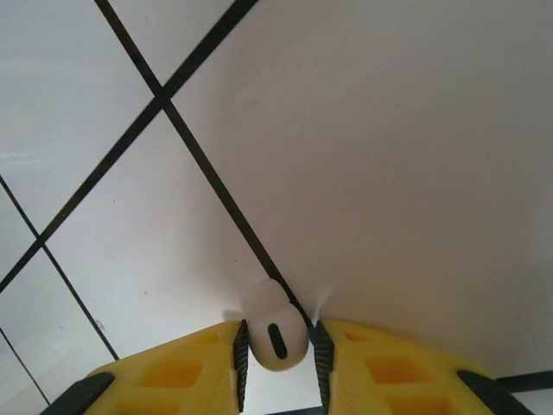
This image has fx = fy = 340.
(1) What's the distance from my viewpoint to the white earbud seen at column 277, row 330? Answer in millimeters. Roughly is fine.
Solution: ~85 mm
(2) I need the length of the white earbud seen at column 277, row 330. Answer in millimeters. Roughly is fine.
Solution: ~23 mm
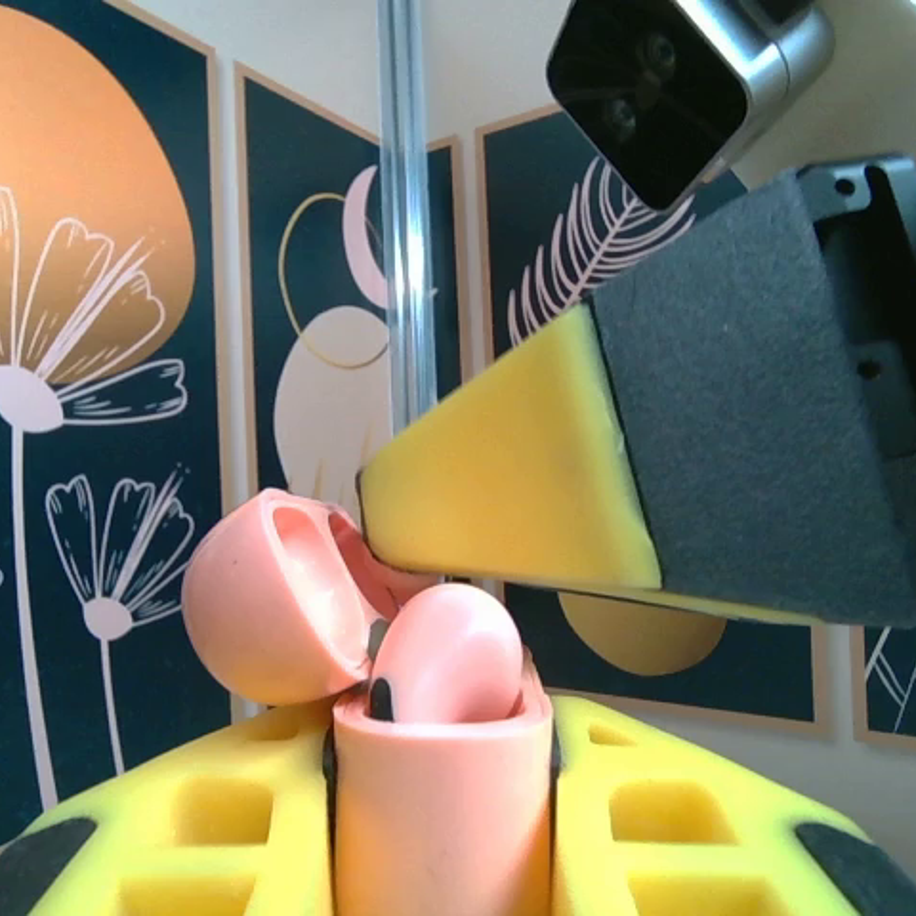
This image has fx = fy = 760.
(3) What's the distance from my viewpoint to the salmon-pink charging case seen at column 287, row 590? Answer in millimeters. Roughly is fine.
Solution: ~72 mm
